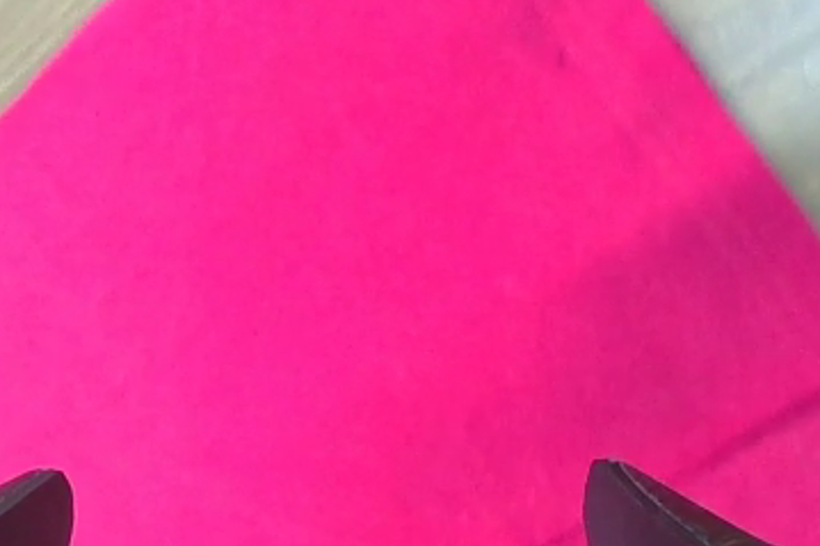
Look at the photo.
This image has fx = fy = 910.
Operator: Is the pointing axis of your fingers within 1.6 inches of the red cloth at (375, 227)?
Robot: No.
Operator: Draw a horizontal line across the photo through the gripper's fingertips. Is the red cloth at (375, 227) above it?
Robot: Yes.
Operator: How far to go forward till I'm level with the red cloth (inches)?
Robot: About 5.0 inches.
